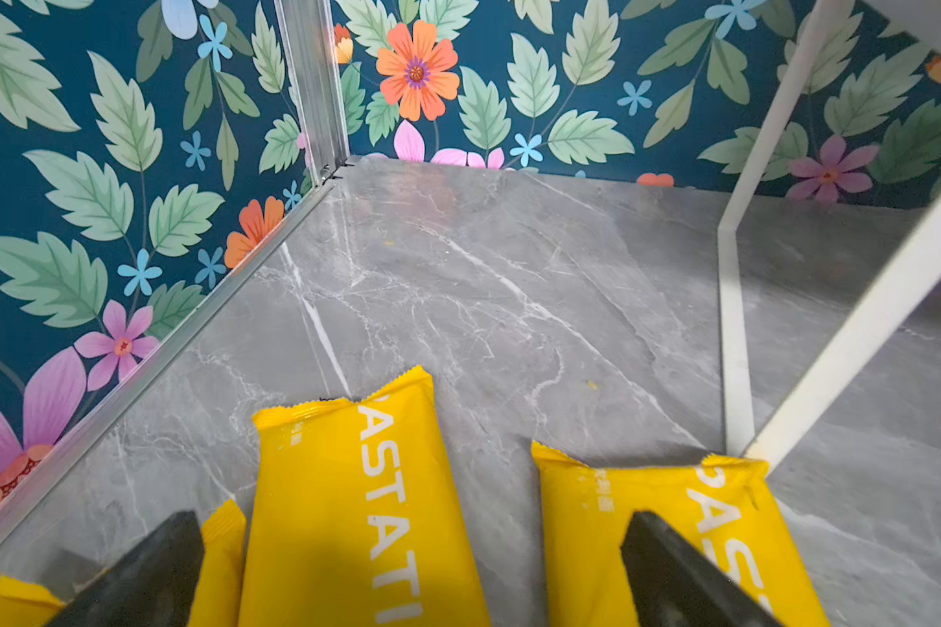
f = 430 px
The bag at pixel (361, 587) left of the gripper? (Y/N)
Y
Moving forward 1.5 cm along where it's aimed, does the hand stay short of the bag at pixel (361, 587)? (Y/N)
Y
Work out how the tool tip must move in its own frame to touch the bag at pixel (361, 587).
1.7 cm left, then 5.9 cm down, then 2.6 cm forward
